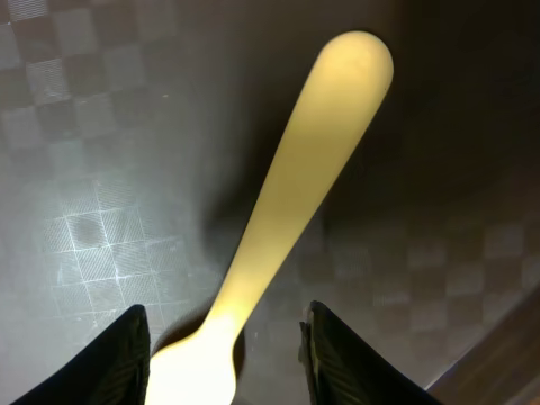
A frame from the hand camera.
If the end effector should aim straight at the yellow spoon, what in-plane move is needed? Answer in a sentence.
To point right at the yellow spoon, I need to shift 10 millimetres to the left and 47 millimetres down.

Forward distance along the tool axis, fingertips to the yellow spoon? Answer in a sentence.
For the fingertips to be even with the yellow spoon, the arm must advance 25 millimetres.

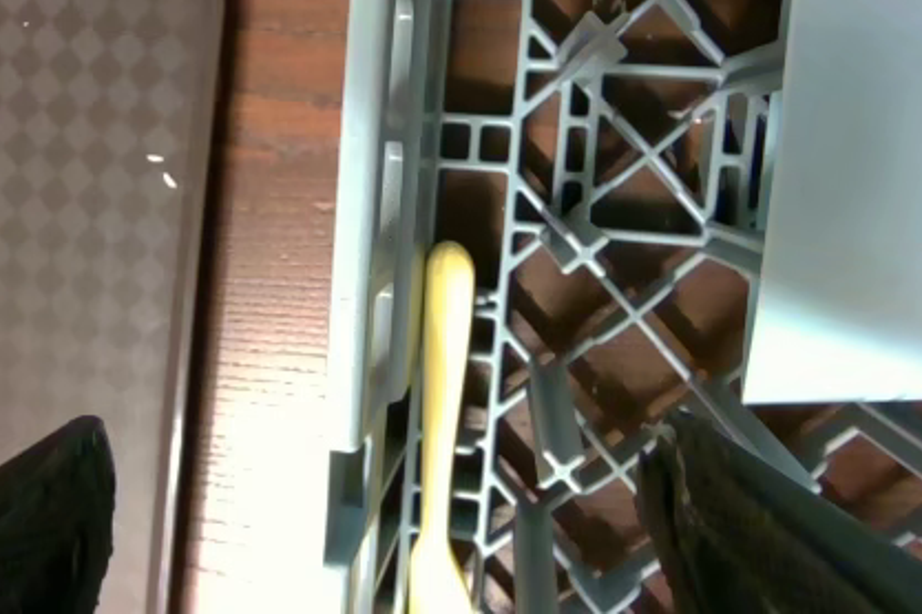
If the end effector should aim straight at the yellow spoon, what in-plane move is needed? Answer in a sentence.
To point right at the yellow spoon, I need to shift 24 millimetres to the right and 159 millimetres down.

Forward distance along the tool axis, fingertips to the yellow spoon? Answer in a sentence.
For the fingertips to be even with the yellow spoon, the arm must advance 109 millimetres.

